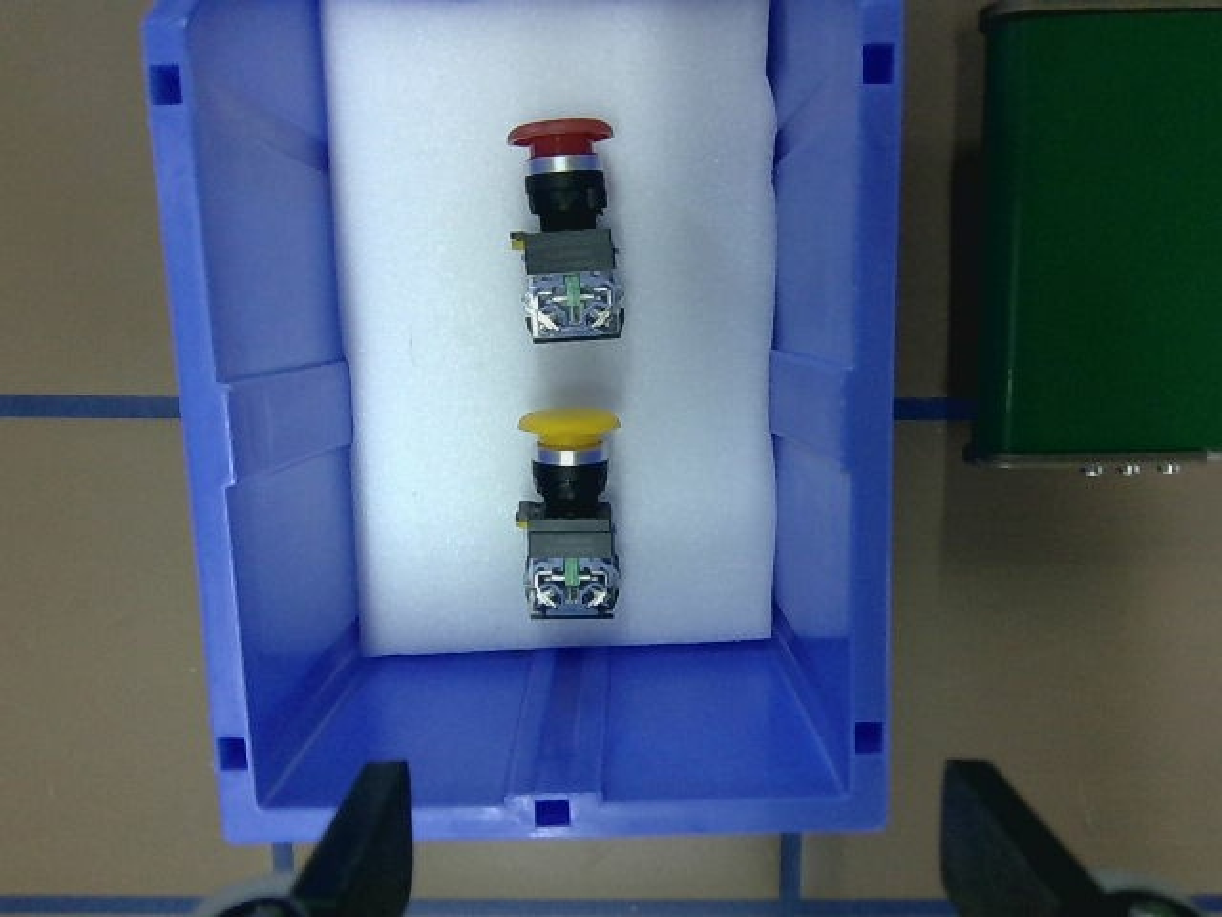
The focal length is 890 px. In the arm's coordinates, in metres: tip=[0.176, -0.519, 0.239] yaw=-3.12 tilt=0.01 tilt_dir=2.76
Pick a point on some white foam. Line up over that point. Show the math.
White foam: pixel (430, 81)
Spot straight below the gripper: (643, 542)
Gap right in the image ~ -0.078 m
Gap up in the image ~ 0.182 m
Image right, in the arm's axes = (cos(yaw), sin(yaw)) = (cos(-3.12), sin(-3.12)) = (-1.000, -0.022)
Image up, in the arm's axes = (-sin(yaw), cos(yaw)) = (0.022, -1.000)
Move = gap right * image right + gap up * image up = -0.078 * (-1.000, -0.022) + 0.182 * (0.022, -1.000) = (0.082, -0.180) m
Goal = tip + move = (0.176, -0.519) + (0.082, -0.180) = (0.258, -0.699) m
Distance to move = sqrt(0.082**2 + (-0.180)**2) = 0.198 m
Already lined up (within 0.02 m)? 0.198 >= 0.02, so no
